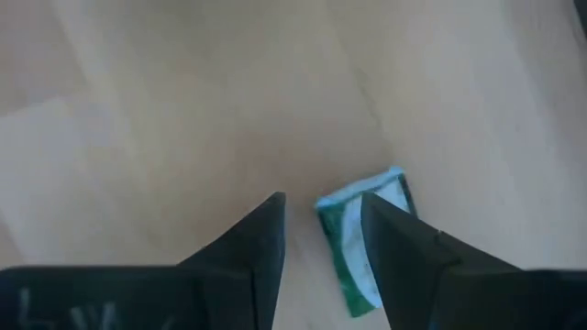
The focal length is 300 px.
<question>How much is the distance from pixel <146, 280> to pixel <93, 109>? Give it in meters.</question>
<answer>0.101 m</answer>
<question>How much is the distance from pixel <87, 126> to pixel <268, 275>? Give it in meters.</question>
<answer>0.087 m</answer>
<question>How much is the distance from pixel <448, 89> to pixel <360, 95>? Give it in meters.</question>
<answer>0.039 m</answer>
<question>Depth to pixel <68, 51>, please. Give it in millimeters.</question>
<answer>109 mm</answer>
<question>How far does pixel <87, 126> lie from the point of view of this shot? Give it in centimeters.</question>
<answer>11.0 cm</answer>
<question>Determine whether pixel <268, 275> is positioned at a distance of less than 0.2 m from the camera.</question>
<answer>Yes</answer>
